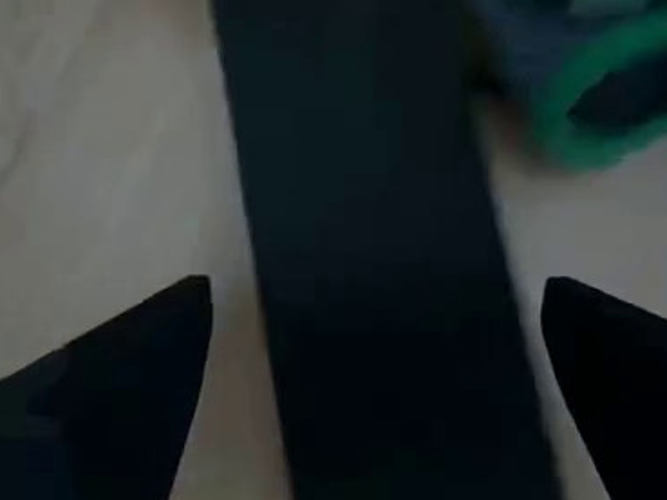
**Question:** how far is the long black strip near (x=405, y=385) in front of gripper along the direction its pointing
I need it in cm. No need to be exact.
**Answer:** Approx. 1 cm.

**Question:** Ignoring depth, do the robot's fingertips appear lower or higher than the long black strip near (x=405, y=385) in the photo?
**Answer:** Higher.

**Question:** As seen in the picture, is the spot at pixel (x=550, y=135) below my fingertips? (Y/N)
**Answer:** N.

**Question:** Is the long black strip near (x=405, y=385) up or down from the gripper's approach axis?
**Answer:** Down.

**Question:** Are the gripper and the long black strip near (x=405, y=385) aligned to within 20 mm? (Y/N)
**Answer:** N.

